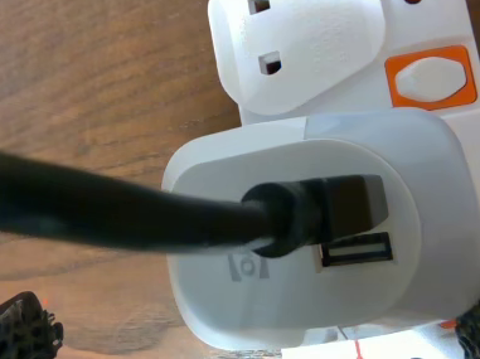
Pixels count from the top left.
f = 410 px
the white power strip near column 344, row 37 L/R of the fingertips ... right
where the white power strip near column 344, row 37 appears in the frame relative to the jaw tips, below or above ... above
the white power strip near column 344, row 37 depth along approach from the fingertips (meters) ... 0.039
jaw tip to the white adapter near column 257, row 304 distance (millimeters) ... 13
